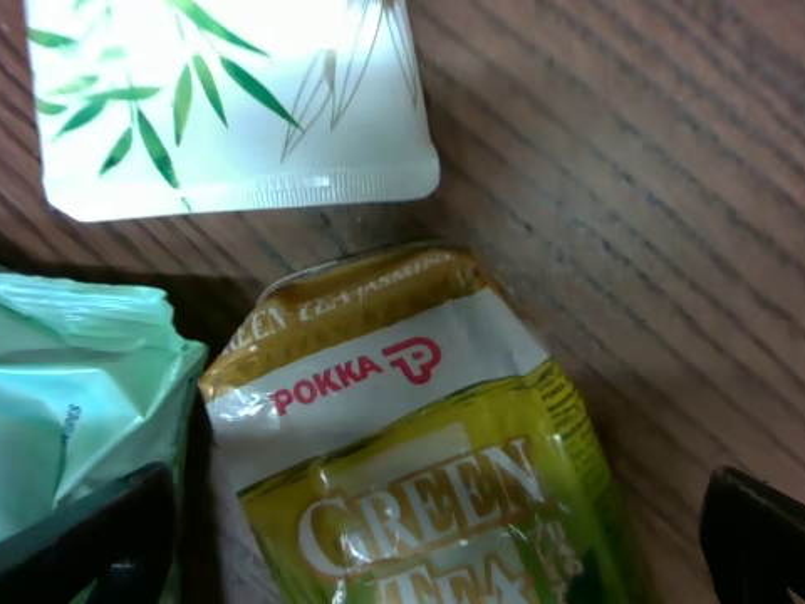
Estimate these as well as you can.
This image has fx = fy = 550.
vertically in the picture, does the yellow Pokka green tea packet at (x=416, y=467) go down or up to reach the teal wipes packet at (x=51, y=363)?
Up.

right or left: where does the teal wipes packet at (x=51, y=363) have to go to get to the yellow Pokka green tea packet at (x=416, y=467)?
Right.

